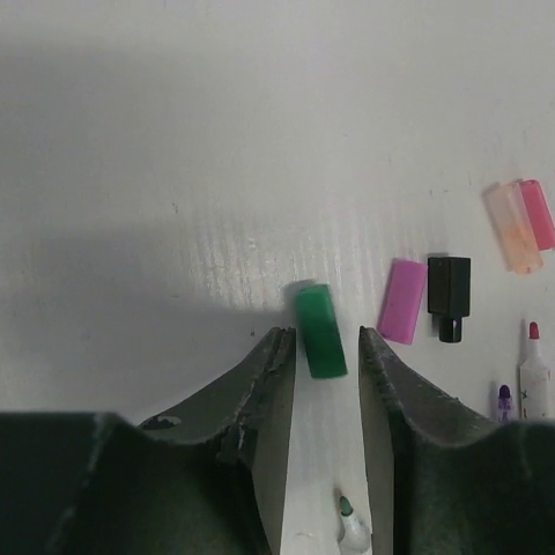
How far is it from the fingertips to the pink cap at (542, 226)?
11.0 cm

